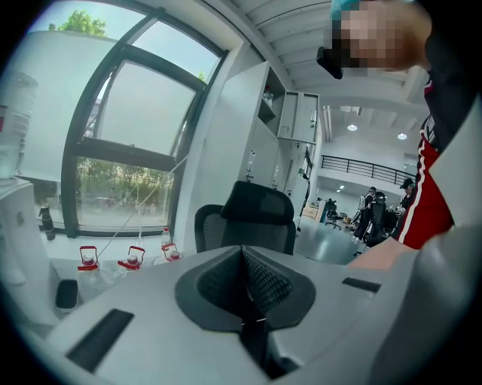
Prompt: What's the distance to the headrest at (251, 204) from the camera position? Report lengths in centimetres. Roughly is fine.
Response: 49 centimetres

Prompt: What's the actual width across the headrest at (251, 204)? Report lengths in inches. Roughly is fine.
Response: 7 inches

